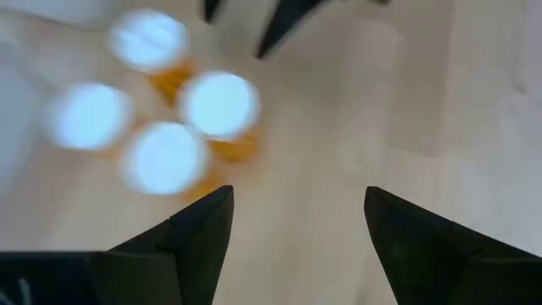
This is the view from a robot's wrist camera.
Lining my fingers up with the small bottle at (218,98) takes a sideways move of 45 millimeters left.
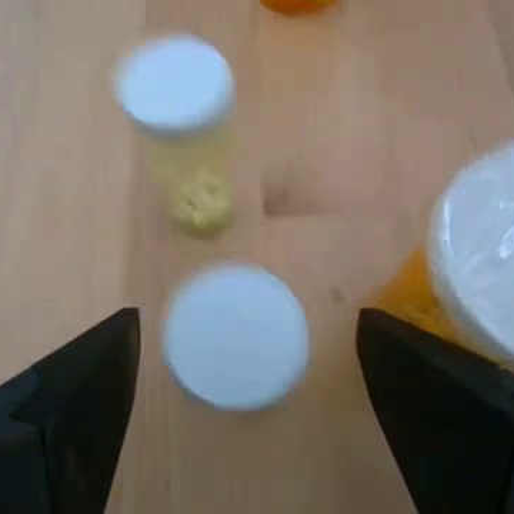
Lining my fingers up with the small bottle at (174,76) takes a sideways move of 19 millimeters left.
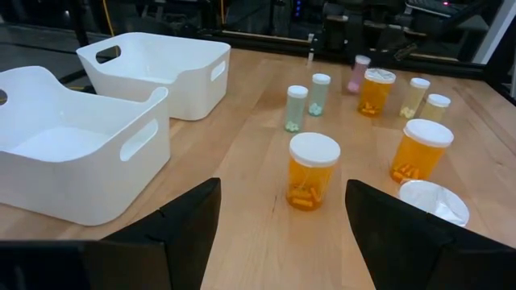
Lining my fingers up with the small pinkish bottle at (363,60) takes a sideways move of 174 millimeters right.
